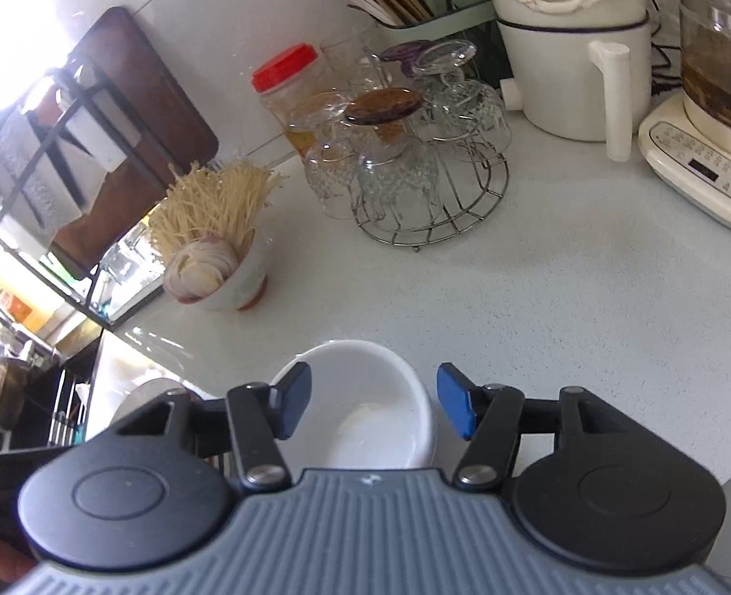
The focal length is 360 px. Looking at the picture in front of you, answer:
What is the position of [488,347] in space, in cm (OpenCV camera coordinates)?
(8.9, 3.7, 24.9)

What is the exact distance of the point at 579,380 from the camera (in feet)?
0.672

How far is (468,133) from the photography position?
274 millimetres

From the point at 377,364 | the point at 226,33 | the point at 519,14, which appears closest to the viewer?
the point at 377,364

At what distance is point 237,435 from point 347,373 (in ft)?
0.478

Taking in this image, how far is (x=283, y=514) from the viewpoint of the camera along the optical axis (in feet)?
0.154

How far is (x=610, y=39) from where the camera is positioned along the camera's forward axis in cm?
19.4

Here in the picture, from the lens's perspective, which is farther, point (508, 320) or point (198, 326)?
point (198, 326)

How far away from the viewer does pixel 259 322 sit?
36.7 cm

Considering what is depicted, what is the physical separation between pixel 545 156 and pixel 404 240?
7.02 inches

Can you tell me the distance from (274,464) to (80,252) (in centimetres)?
65.8

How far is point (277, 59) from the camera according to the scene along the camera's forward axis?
37.9cm

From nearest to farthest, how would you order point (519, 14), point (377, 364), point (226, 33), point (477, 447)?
point (477, 447), point (377, 364), point (519, 14), point (226, 33)

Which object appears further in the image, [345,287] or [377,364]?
[345,287]

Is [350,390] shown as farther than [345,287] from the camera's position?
No

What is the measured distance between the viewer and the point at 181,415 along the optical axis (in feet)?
0.242

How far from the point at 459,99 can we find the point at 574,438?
305 mm

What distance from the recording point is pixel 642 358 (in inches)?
7.44

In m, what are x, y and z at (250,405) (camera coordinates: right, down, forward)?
(-0.029, 0.027, 0.084)

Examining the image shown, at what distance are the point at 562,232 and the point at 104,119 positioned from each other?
0.494m

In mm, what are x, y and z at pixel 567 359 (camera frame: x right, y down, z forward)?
(138, 44, 217)

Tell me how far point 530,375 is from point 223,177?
0.356m

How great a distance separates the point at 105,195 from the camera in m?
0.427
